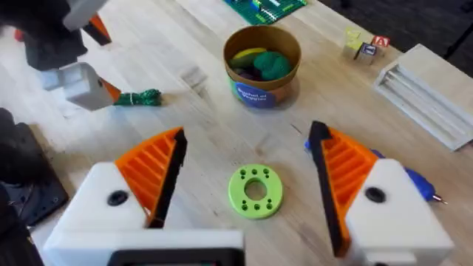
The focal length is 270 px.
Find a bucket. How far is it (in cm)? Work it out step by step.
Pixel: (261, 94)
Edges: (262, 25), (262, 107)
Size in pixels = 107 - 25 = 82 px
Real size ≈ 15.7 cm
Distance from the camera = focal length × real size / size in pixels = 270 × 15.7 / 82 = 51.7 cm
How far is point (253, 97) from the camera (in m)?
0.487
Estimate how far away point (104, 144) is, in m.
0.509
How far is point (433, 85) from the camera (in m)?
0.503
